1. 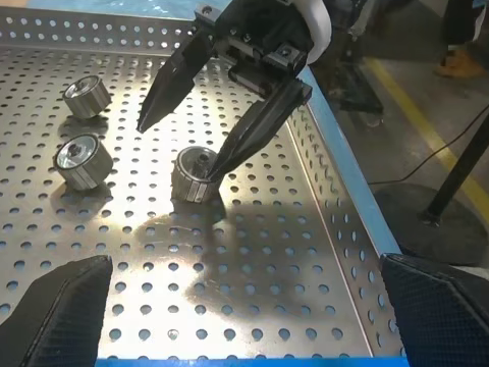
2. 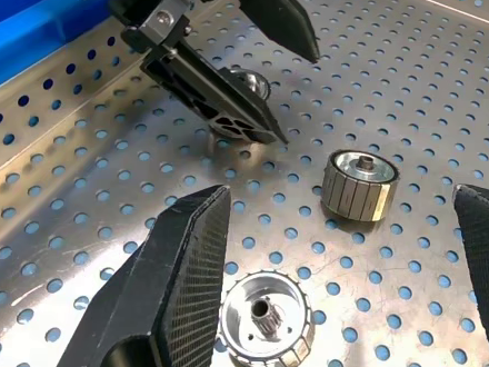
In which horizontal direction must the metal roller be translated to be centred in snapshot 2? left
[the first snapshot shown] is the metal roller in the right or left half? left
